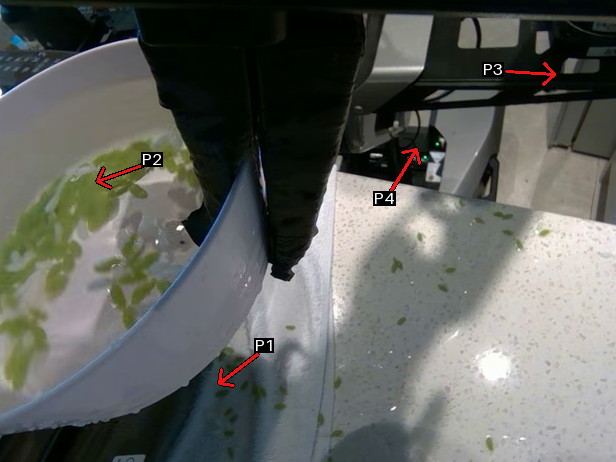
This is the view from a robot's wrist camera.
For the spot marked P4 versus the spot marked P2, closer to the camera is the spot marked P2.
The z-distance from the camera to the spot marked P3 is 15 in.
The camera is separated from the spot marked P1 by 14 in.
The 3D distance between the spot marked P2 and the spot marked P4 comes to 44 in.
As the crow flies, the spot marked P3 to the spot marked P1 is 16 in.
